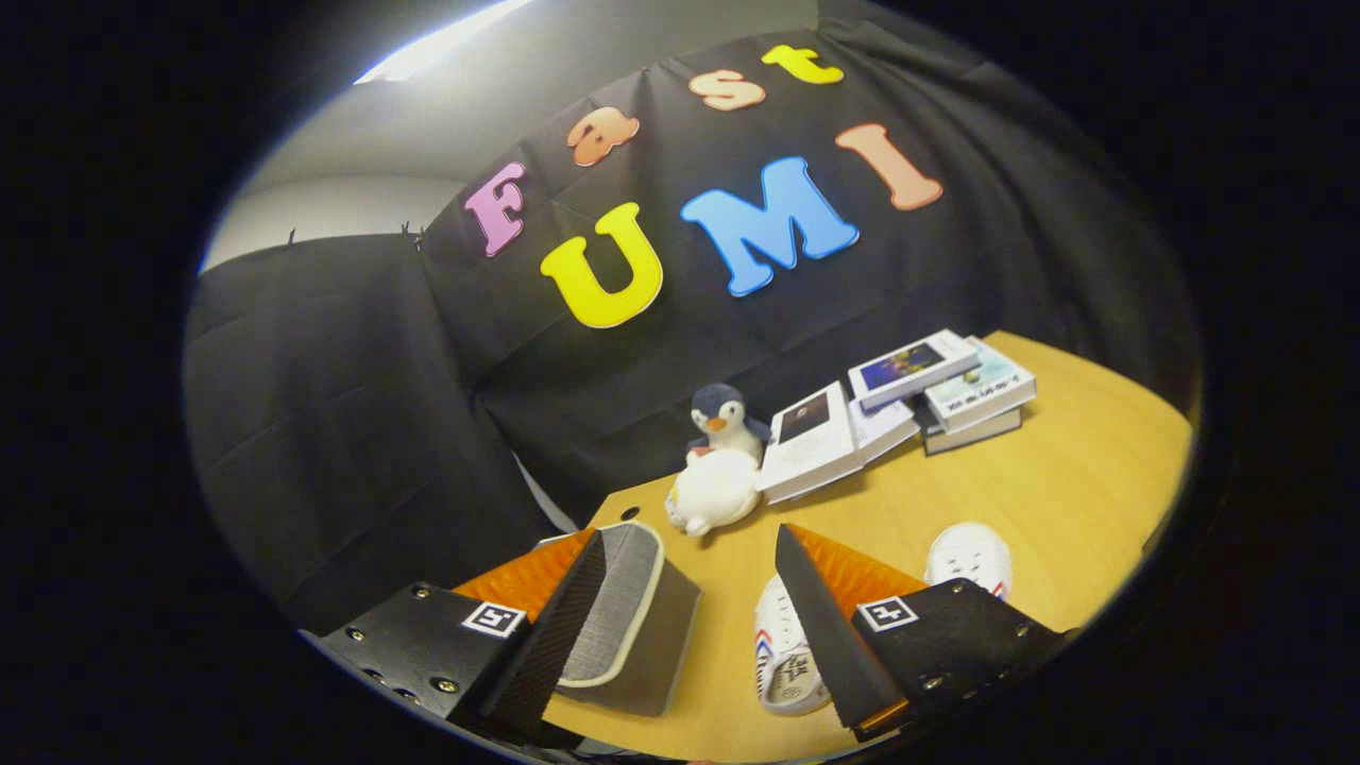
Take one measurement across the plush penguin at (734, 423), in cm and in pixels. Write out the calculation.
Real size: about 13.2 cm
Edge pixels: (695, 422), (763, 424)
Size in pixels = sqrt((763 - 695)^2 + (424 - 422)^2) = 68 px
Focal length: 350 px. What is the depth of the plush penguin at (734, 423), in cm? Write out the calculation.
Distance from the camera = focal length * real size / size in pixels = 350 * 13.2 / 68 = 67.9 cm
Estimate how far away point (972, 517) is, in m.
0.283
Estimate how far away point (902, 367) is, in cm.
56.7
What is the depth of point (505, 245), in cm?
90.2
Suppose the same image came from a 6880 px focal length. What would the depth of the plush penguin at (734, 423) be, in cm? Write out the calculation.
Distance from the camera = focal length * real size / size in pixels = 6880 * 13.2 / 68 = 1335.5 cm
